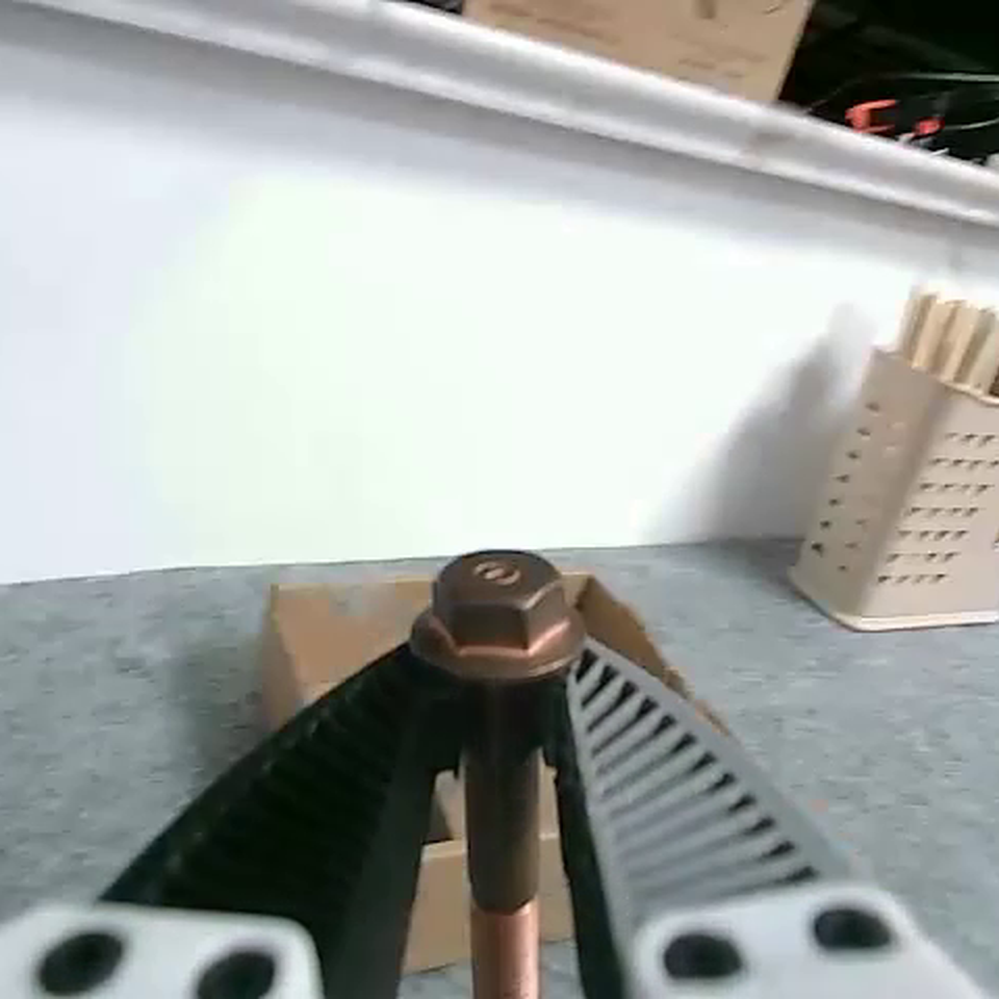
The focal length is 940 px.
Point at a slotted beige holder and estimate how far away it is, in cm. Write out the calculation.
Position in the image: (941, 488)
Opposite edges: (893, 627), (983, 396)
Span in the image = sqrt((983 - 893)^2 + (627 - 396)^2) = 248 px
Actual span: about 16.0 cm
Distance = focal length * actual span / span in the image = 940 * 16.0 / 248 = 60.6 cm
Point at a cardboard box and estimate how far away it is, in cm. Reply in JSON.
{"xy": [733, 46], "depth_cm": 53.9}
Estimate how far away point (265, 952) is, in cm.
7.2
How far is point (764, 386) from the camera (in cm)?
62.8
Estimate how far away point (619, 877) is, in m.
0.08
